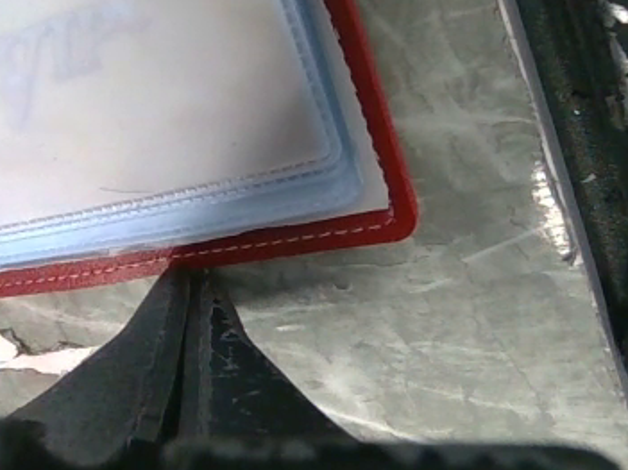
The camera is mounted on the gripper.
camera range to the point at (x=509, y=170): 12 centimeters
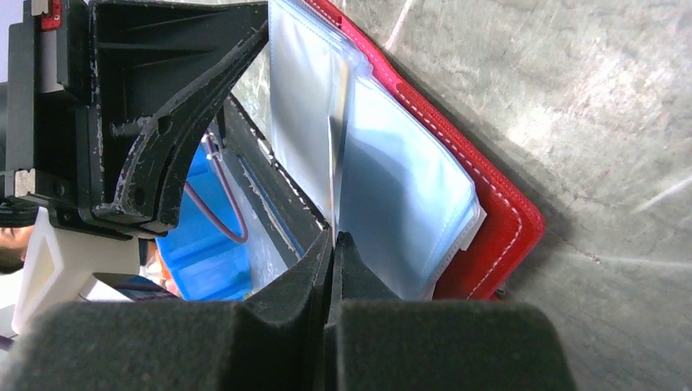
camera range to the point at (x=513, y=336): 3 centimeters
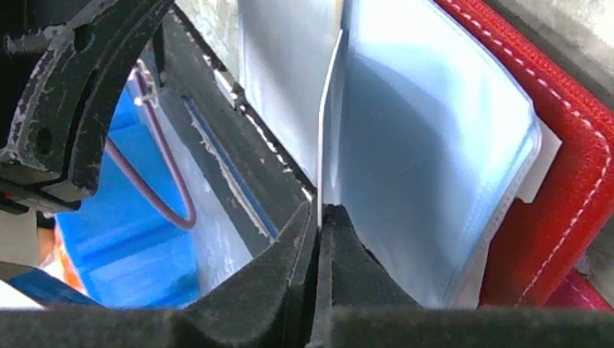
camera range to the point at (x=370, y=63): 14 centimeters
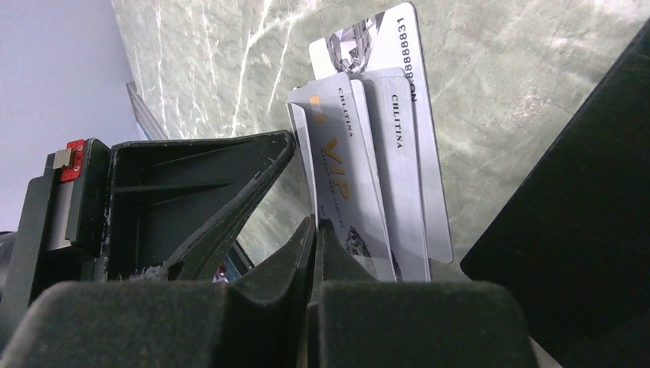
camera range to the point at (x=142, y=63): 39 centimeters
